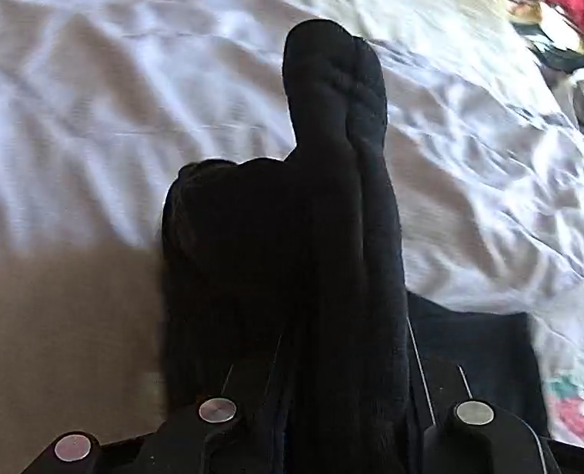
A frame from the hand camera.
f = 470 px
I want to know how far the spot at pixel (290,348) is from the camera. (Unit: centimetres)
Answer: 9.7 centimetres
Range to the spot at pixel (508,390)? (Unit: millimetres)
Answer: 293 millimetres
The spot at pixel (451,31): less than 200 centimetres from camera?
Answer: yes
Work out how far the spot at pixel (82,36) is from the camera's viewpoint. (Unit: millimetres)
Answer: 306 millimetres
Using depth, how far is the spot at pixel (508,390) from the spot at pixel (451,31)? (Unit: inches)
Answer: 24.4 inches
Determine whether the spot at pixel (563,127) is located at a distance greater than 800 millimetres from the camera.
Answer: no
